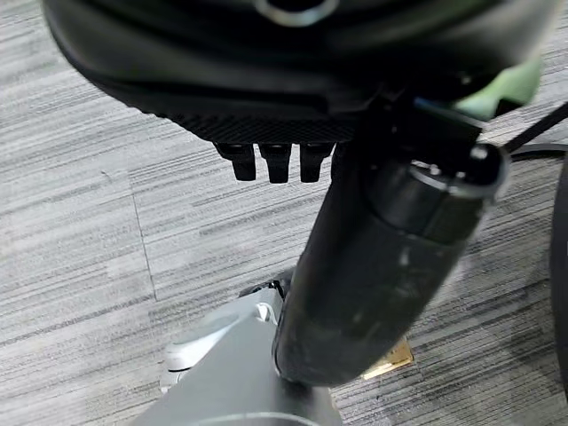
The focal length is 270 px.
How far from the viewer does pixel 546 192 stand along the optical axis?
63.5 cm

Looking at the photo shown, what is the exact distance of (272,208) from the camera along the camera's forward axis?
2.057 feet

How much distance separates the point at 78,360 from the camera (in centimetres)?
56.1

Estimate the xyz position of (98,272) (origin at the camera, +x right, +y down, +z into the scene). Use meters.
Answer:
(-0.436, 0.107, 0.596)

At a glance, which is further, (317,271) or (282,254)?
(282,254)

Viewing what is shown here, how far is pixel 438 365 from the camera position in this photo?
0.557 meters

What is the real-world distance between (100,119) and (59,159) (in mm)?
135

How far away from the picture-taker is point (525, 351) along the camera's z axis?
1.838 ft

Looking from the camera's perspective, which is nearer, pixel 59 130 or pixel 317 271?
pixel 317 271

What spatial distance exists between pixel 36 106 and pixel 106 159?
9.83 inches

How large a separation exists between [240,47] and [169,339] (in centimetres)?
65.0

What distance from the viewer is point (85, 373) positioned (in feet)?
1.828

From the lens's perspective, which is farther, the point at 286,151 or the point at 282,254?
the point at 282,254

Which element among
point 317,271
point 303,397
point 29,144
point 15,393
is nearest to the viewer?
point 317,271

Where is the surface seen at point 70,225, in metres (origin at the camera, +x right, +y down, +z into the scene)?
(-0.515, 0.003, 0.615)

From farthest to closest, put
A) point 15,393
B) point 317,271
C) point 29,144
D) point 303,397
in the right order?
1. point 29,144
2. point 15,393
3. point 303,397
4. point 317,271

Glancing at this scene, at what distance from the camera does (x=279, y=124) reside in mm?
67

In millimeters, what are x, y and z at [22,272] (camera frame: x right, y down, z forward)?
(-607, 107, 592)

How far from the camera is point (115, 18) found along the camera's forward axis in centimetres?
4.0

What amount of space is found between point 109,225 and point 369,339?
70.8 cm

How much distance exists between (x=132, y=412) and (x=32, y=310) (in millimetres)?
310

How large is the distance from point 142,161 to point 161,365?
459 mm

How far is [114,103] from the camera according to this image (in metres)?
0.682
